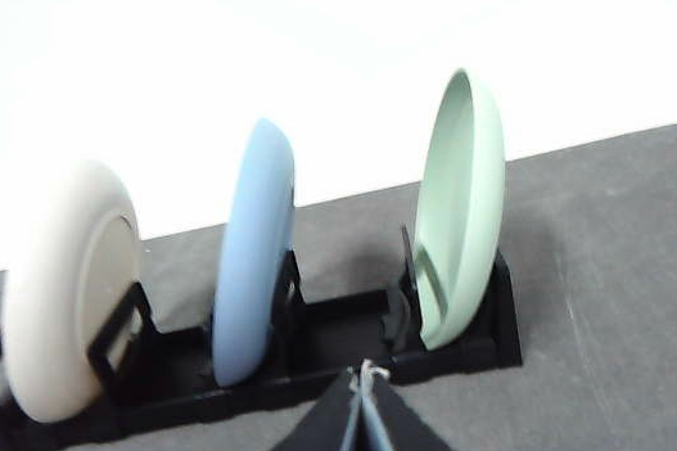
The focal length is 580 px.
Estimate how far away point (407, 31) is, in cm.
69.9
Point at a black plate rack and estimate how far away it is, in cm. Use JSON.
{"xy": [332, 342], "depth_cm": 48.3}
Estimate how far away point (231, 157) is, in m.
0.763
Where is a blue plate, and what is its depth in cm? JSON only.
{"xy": [254, 252], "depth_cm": 35.3}
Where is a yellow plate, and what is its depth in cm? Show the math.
Position in the image: (66, 292)
Edge pixels: (25, 413), (109, 168)
Span in the image = √((109 - 25)² + (413 - 168)²) = 259 px
Physical span ≈ 17.8 cm
Distance from the camera = focal length · physical span / span in the image = 580 · 17.8 / 259 = 39.9 cm
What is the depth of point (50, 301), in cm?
36.3
